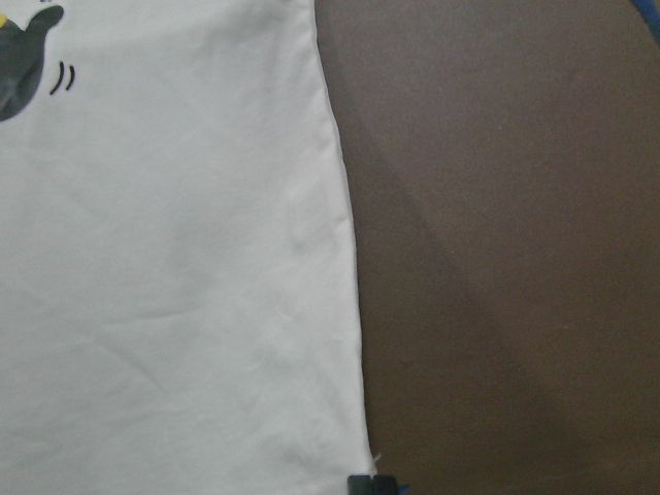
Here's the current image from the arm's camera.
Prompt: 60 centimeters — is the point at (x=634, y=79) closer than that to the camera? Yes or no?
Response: yes

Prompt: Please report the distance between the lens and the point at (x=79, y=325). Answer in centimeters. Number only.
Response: 30.3

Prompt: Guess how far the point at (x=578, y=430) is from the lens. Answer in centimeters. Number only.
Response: 24.3

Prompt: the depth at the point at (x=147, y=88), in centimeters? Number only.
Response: 32.1

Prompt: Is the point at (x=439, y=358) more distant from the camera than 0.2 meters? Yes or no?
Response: yes

